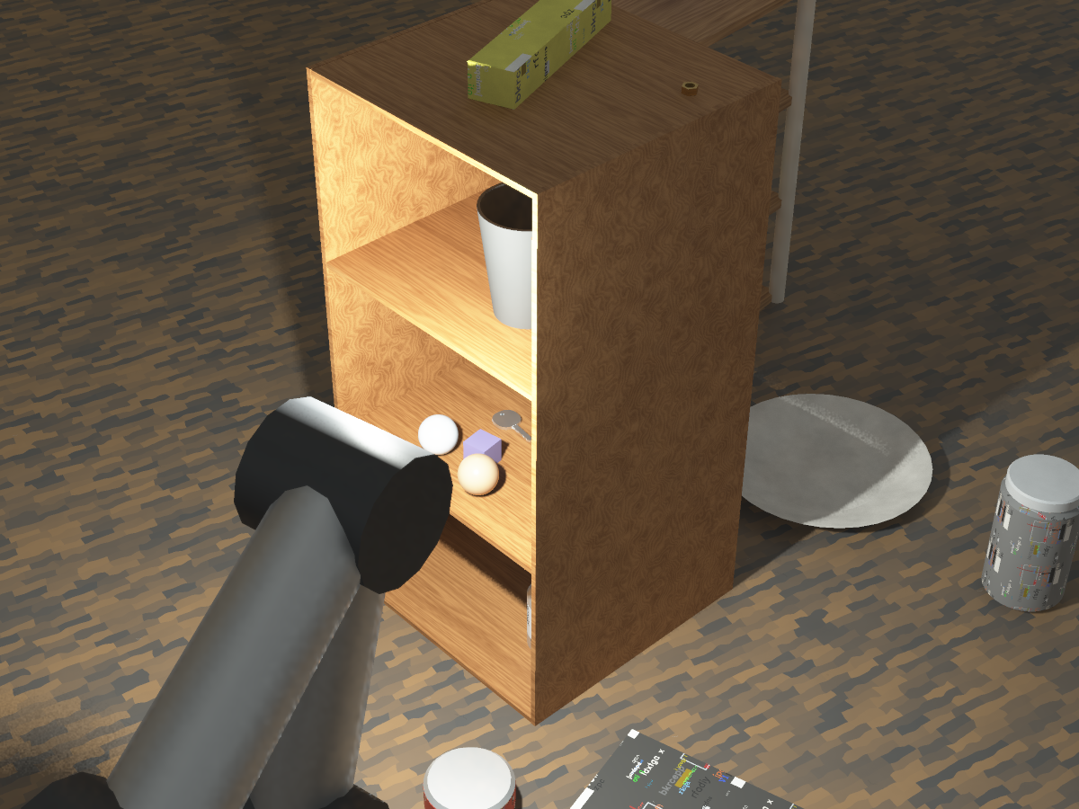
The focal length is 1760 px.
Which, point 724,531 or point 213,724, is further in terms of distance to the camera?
point 724,531

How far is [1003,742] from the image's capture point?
1702mm

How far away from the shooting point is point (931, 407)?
2.13 m

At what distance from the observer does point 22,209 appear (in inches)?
97.84

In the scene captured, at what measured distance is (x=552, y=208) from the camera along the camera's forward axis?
1374mm

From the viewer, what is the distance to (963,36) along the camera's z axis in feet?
9.66

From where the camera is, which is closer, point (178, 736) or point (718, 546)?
point (178, 736)

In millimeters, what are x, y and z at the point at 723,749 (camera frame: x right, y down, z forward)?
(177, 332, 1694)

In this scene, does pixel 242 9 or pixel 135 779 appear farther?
pixel 242 9

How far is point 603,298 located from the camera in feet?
4.84

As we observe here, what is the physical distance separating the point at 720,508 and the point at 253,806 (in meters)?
0.61

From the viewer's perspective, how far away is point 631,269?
58.41 inches

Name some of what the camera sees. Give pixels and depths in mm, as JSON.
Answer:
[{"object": "key", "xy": [510, 422], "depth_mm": 1763}, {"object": "nut", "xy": [690, 88], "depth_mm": 1482}]

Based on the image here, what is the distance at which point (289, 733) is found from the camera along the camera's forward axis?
4.364 ft

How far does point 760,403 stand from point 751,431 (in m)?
0.04

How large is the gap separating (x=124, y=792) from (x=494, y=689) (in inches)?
27.71

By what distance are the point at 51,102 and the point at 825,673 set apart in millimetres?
1609

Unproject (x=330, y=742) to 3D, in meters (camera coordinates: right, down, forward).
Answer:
(-0.159, 0.257, 1.338)
